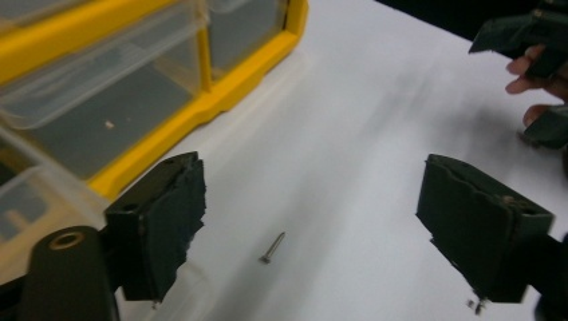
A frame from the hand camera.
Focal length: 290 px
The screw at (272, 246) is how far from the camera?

Approx. 195 millimeters

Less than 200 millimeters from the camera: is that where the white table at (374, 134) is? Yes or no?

No

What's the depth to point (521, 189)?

Approx. 258 millimeters

